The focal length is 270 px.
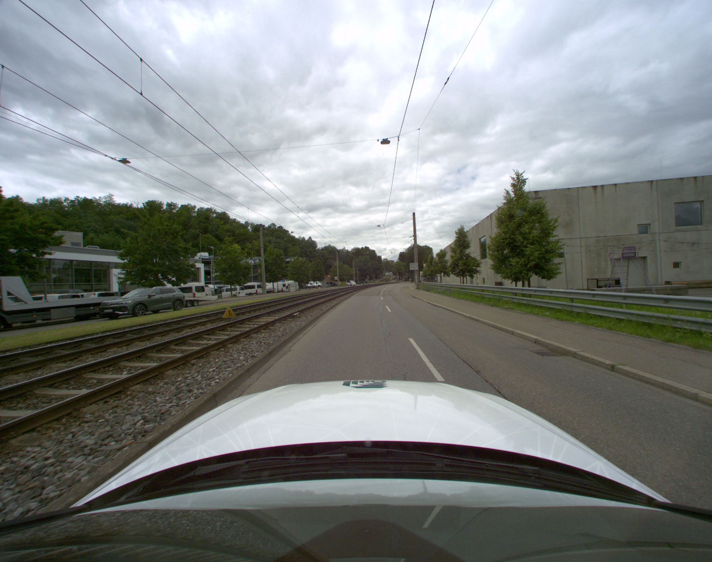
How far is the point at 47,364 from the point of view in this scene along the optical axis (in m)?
5.57

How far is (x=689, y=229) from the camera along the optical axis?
1816 centimetres

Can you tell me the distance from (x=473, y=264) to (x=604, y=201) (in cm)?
988

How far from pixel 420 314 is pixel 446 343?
5.41m

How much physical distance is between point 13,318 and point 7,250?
6055mm

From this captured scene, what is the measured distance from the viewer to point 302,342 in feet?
21.8

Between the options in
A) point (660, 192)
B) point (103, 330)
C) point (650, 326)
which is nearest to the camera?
point (650, 326)

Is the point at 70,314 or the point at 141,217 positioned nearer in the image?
the point at 70,314

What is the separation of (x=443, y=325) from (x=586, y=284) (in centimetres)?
1689

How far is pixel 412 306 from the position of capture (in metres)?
15.7

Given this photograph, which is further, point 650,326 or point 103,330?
point 103,330

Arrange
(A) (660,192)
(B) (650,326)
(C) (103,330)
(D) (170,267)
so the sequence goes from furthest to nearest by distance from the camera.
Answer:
(D) (170,267), (A) (660,192), (C) (103,330), (B) (650,326)

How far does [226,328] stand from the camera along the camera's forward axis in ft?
30.4

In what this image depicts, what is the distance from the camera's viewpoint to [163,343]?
669cm

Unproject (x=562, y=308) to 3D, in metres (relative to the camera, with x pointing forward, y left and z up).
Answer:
(9.73, -7.35, -1.03)

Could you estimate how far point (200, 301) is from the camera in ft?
79.3

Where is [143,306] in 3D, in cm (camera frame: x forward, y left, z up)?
(1496, 1222, -153)

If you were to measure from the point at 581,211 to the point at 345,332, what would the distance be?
2088 centimetres

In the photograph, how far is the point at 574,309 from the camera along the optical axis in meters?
9.22

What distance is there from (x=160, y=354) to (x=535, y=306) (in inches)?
518

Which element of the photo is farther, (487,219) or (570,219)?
(487,219)

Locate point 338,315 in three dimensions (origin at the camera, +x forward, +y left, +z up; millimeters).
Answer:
(11642, 968, -1572)

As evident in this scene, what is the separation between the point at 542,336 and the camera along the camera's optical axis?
6.65 m
